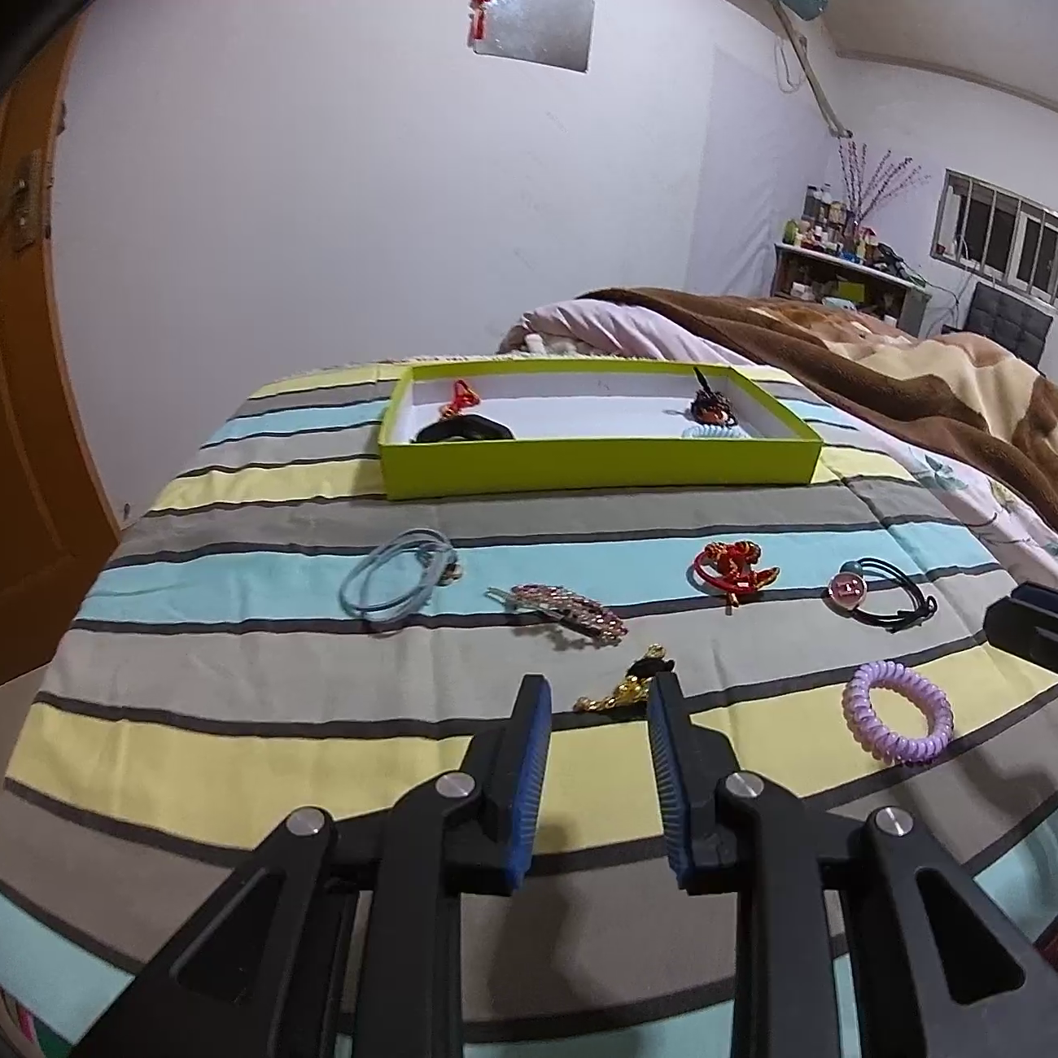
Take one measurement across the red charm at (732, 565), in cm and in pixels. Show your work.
Actual size ≈ 3.2 cm
Opposite edges: (713, 543), (756, 592)
Apparent size = √((756 - 713)² + (592 - 543)²) = 65 px
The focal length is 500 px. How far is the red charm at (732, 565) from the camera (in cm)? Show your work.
Depth = focal length × actual size / apparent size = 500 × 3.2 / 65 = 24.6 cm
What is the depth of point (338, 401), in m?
0.377
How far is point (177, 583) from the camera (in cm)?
19.1
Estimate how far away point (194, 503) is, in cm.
24.4
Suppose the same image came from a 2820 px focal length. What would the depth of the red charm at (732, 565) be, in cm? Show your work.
Depth = focal length × actual size / apparent size = 2820 × 3.2 / 65 = 138.8 cm
